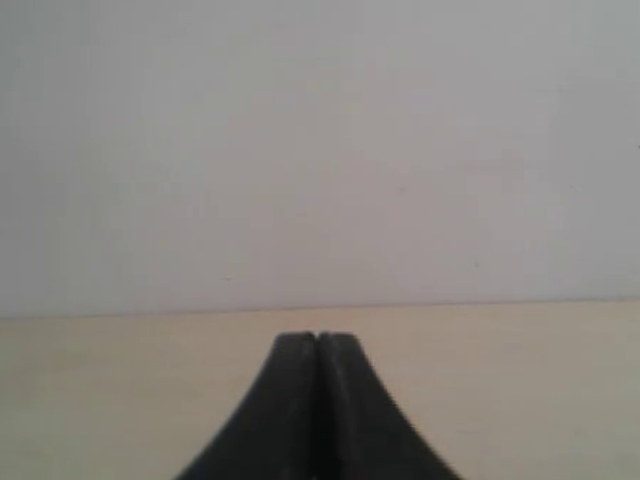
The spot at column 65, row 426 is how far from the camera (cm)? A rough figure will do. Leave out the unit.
55
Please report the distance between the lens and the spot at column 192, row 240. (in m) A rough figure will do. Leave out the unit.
0.70
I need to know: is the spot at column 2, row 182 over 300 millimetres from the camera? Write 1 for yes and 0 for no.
1
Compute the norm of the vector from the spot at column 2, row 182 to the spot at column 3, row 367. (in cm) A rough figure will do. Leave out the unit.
17
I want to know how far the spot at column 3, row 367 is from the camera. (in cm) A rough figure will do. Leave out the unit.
63
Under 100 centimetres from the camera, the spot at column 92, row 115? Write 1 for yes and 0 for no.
1
